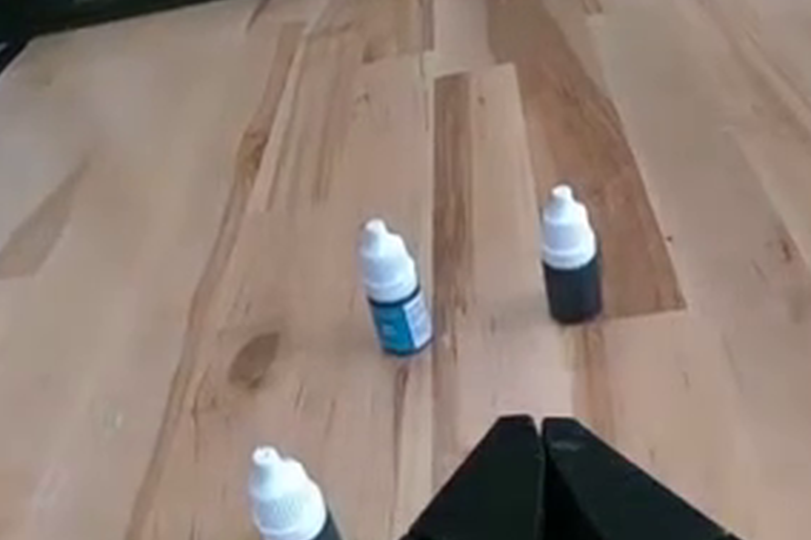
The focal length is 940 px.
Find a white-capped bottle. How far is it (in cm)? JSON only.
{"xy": [566, 232], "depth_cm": 30.3}
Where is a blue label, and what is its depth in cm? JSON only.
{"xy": [401, 318], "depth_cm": 31.8}
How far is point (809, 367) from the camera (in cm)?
28.4
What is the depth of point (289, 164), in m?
0.464
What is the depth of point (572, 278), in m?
0.311
